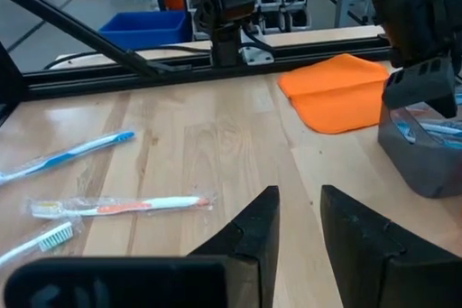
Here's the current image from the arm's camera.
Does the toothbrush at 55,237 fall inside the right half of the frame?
no
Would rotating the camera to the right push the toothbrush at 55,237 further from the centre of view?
yes
